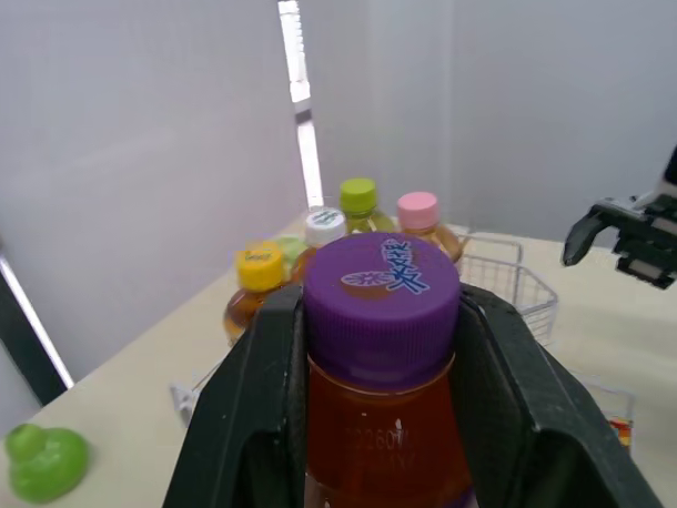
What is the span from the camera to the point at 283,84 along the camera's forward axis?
999 mm

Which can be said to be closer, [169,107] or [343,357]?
[343,357]

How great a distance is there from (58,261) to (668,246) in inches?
30.18

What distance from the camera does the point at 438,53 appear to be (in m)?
0.899

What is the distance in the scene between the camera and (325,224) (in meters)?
0.316

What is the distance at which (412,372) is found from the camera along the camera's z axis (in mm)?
79

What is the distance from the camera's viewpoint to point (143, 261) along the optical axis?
31.31 inches

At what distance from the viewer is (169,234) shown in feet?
2.716

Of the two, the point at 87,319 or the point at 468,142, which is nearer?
the point at 87,319

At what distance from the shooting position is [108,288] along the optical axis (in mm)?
751

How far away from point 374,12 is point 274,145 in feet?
1.167

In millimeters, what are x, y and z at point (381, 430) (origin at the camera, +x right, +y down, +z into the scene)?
(8, 34, 84)

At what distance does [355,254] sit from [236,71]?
897 mm

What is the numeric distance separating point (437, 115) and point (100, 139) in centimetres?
66.4

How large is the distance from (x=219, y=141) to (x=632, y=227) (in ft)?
2.470

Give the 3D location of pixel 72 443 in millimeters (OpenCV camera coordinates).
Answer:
(-288, 205, 469)

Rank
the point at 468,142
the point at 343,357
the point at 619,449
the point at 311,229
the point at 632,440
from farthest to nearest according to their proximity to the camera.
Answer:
the point at 468,142, the point at 632,440, the point at 311,229, the point at 343,357, the point at 619,449

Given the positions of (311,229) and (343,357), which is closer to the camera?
(343,357)

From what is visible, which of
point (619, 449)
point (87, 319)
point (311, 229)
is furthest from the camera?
point (87, 319)

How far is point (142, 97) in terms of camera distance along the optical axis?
28.57 inches

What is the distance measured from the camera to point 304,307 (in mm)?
85

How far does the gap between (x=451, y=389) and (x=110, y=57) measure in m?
0.766

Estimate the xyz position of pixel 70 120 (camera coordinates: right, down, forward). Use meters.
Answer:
(-0.399, -0.199, 0.641)
